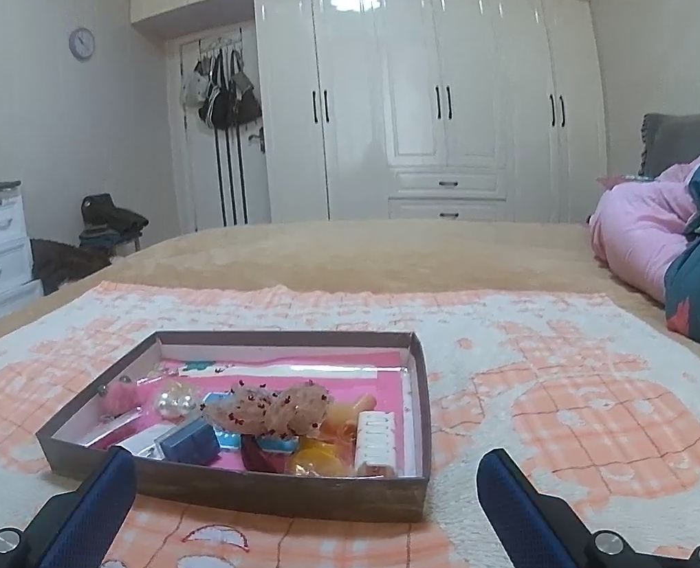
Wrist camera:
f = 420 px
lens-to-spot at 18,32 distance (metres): 1.46
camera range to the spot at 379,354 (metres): 0.44
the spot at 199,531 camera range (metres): 0.22
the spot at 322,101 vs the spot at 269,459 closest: spot at 269,459
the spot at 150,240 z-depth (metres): 3.02
